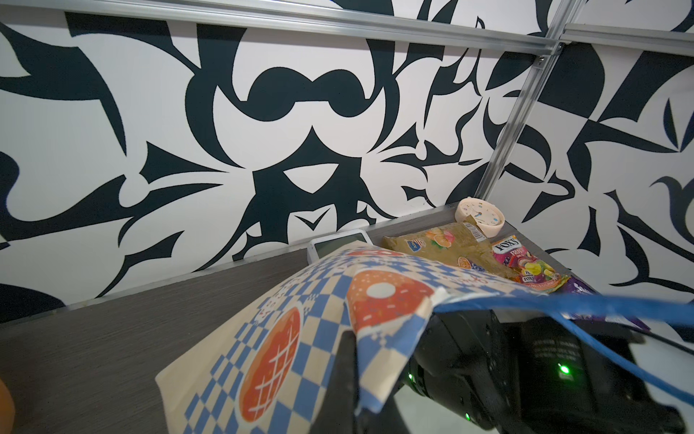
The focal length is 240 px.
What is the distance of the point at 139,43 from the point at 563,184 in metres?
0.94

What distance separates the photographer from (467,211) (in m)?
0.72

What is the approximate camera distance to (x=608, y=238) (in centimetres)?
61.1

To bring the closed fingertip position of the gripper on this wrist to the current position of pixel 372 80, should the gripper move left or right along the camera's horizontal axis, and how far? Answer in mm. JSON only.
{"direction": "right", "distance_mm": 36}

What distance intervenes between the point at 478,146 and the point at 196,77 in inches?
28.99

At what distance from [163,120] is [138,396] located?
0.36 meters

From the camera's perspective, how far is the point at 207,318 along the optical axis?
0.41 metres

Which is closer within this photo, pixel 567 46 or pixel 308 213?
pixel 308 213

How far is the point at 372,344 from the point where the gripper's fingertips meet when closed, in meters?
0.02

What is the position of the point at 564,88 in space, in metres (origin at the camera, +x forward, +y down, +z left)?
(0.638, -0.297, -0.556)

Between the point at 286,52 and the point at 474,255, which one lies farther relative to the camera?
the point at 474,255

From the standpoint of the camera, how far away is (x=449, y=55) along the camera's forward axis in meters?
0.53

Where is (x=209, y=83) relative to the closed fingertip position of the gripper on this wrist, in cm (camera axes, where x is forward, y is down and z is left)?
(26.1, -22.3, 21.2)

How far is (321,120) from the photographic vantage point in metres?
0.47

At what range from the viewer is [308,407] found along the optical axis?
88mm

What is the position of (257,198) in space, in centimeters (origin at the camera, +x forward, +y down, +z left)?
(49.1, -2.0, 19.5)

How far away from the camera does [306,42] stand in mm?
388

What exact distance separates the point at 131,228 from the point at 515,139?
0.99m

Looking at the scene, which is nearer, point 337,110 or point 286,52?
point 286,52

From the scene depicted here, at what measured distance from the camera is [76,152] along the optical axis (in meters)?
0.33

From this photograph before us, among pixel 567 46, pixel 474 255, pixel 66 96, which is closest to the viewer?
pixel 66 96

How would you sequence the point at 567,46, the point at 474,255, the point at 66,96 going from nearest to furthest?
1. the point at 66,96
2. the point at 474,255
3. the point at 567,46

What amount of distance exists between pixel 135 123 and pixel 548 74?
931 millimetres

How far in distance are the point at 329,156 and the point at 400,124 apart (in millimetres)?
185

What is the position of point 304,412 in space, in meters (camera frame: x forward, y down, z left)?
(0.088, 0.069, 0.018)

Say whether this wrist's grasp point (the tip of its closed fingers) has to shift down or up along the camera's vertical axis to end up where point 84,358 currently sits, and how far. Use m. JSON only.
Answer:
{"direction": "down", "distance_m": 0.150}

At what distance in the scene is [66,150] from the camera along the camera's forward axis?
1.061 ft
